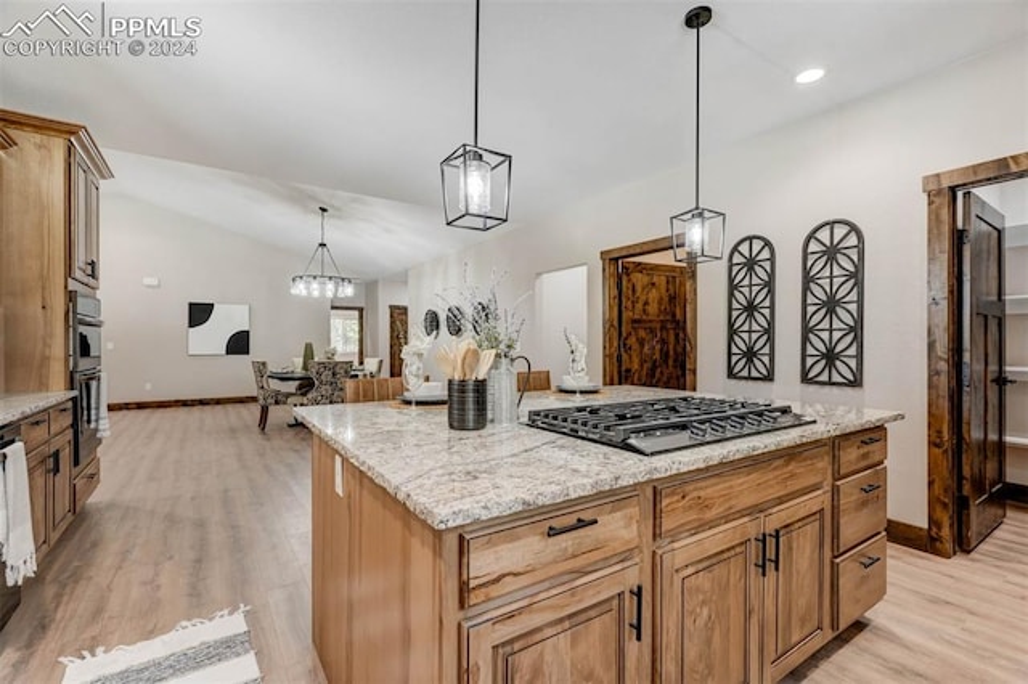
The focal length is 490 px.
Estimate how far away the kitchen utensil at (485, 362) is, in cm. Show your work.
Endpoints: (488, 349), (482, 379)
Physical size ≈ 9.8 cm
Apparent size = √((488 - 482)² + (379 - 349)²) = 31 px
Distance from the camera = focal length × physical size / apparent size = 490 × 9.8 / 31 = 154.9 cm
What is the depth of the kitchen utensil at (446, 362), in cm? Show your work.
Endpoints: (446, 344), (447, 379)
Physical size ≈ 11.2 cm
Apparent size = √((447 - 446)² + (379 - 344)²) = 35 px
Distance from the camera = focal length × physical size / apparent size = 490 × 11.2 / 35 = 156.8 cm
